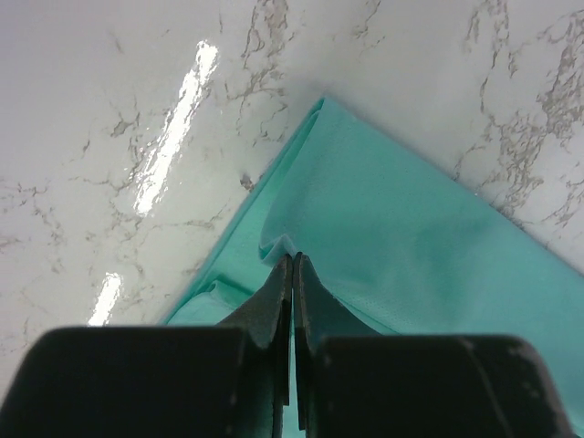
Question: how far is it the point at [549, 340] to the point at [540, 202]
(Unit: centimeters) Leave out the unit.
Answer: 11.0

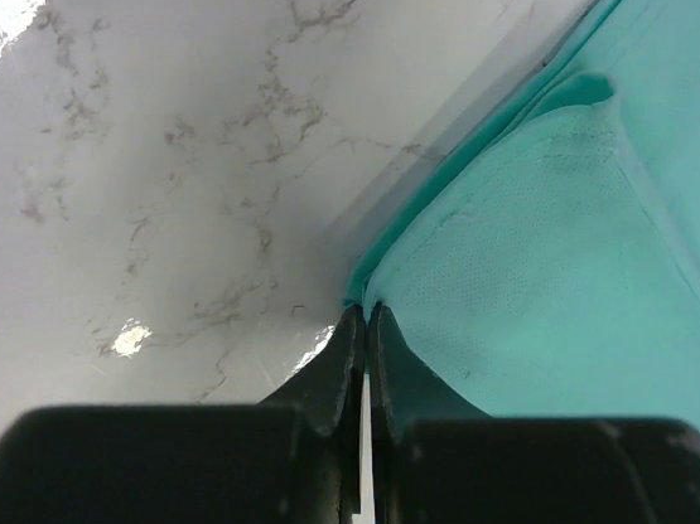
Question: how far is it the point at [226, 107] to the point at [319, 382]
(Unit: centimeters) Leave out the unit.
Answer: 6.5

